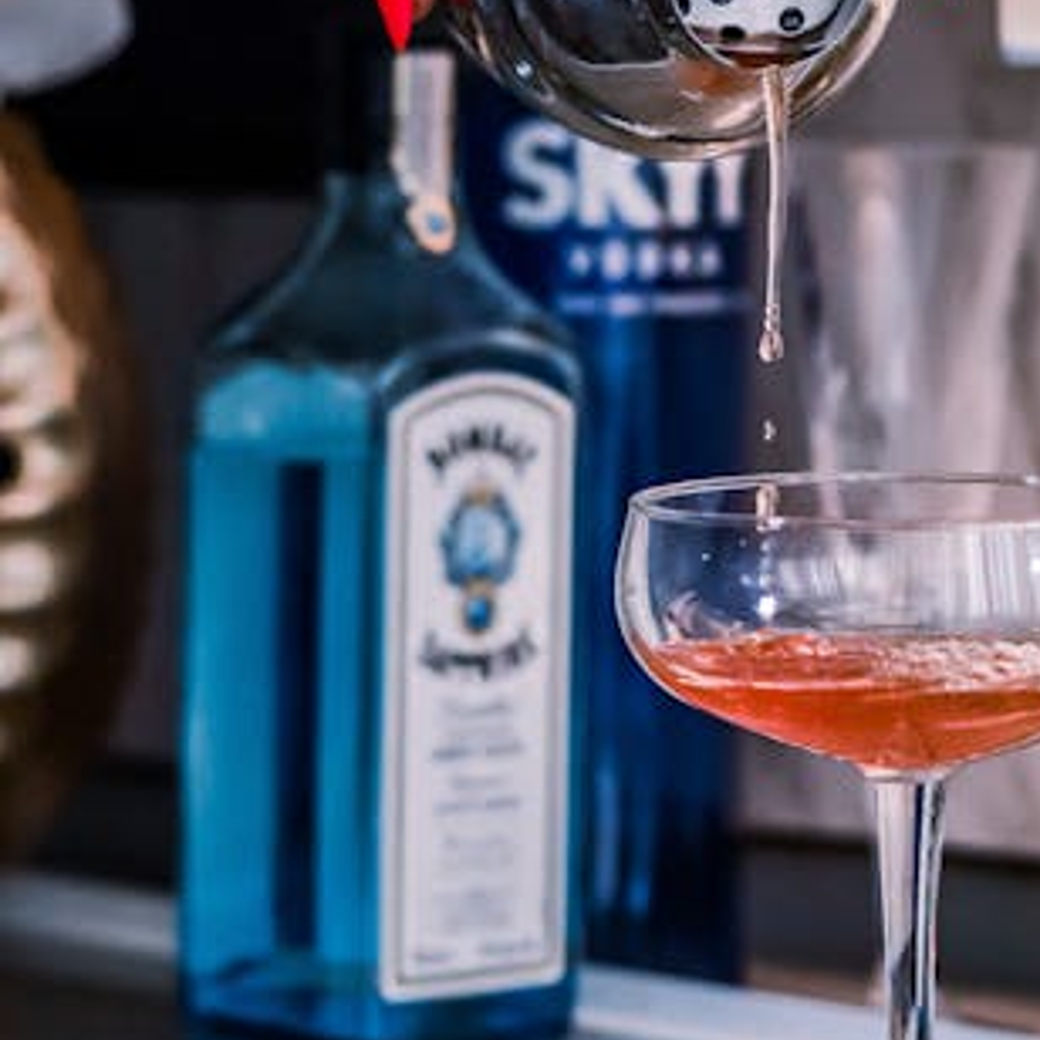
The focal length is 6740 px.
1. Depth reading at the coupe glass? Answer in a sentence.
The camera depth at the coupe glass is 4.1 feet.
2. What's the as-the-crow-flies distance from the bottle label seen at (477,687) to the blue gin bottle seen at (379,622)? Answer in a sentence.
As the crow flies, the bottle label seen at (477,687) to the blue gin bottle seen at (379,622) is 0.1 feet.
3. Tell me the distance from the camera to the bottle label seen at (477,687). Answer in a sentence.
The depth of the bottle label seen at (477,687) is 5.1 feet.
4. How much distance separates the camera from the blue gin bottle seen at (379,622)? Answer in a sentence.
The blue gin bottle seen at (379,622) is at a depth of 5.1 feet.
5. Say how far point (491,8) is from the coupe glass seen at (906,710). Answer in a sentence.
The straight-line distance between point (491,8) and the coupe glass seen at (906,710) is 0.6 feet.
